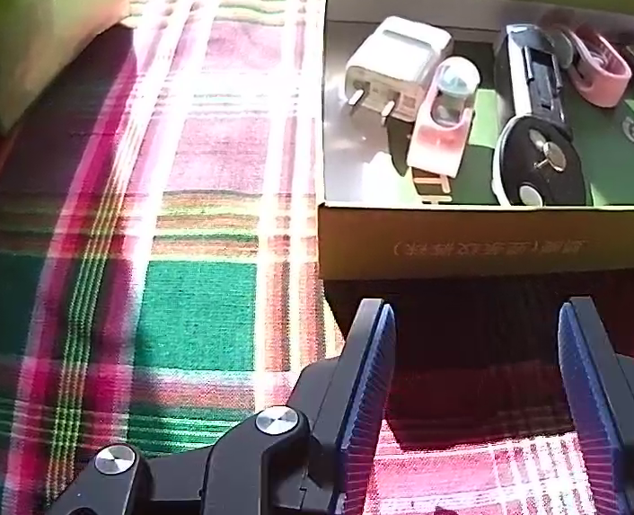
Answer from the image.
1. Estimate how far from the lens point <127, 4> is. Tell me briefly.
About 23.7 centimetres.
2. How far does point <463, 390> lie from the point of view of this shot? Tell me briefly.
About 15.1 centimetres from the camera.
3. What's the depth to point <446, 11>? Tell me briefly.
Depth: 23.8 centimetres.
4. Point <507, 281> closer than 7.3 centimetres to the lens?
no
